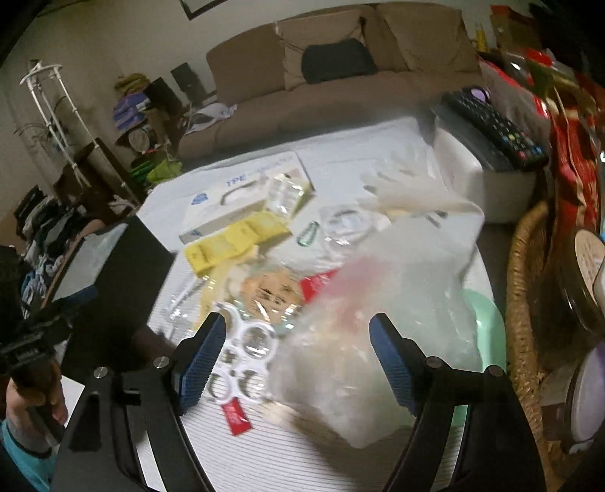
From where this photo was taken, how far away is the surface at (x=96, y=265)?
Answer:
0.291 metres
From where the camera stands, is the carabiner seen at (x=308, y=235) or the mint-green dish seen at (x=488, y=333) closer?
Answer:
the mint-green dish
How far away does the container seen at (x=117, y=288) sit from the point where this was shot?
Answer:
0.270 metres
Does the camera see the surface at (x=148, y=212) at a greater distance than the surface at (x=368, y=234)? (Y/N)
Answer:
Y
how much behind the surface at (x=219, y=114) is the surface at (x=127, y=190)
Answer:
0.167 metres
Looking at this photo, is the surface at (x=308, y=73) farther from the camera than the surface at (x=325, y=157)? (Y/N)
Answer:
Y
